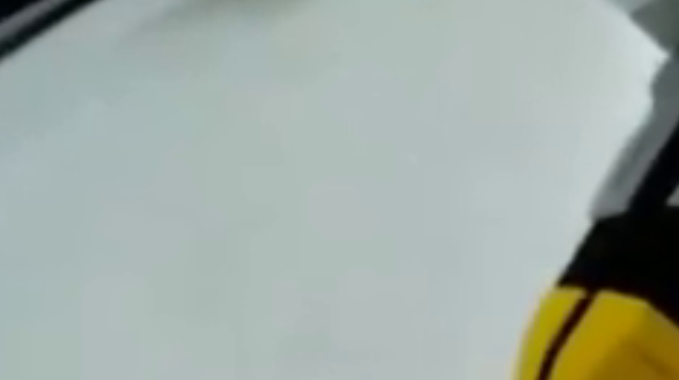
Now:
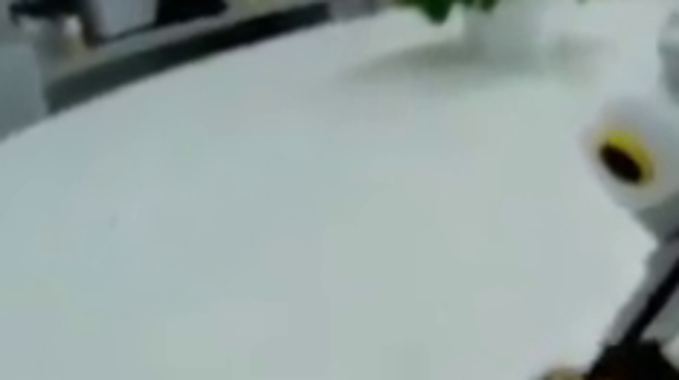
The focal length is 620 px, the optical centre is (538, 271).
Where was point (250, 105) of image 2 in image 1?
[52, 92]
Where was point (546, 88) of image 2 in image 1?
out of view
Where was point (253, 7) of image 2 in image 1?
out of view
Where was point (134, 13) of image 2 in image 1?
out of view
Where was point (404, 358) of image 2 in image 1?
out of view
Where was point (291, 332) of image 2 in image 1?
out of view
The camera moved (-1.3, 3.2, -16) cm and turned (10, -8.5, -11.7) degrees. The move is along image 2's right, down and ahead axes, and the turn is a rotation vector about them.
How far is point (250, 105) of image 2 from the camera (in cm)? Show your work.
Match in image 1: (52, 92)
Lens distortion: too large to triangulate
Depth by eye ~ 76.4 cm
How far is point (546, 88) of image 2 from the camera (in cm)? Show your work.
Match in image 1: out of view, so can't triangulate
Depth by eye ~ 79.5 cm
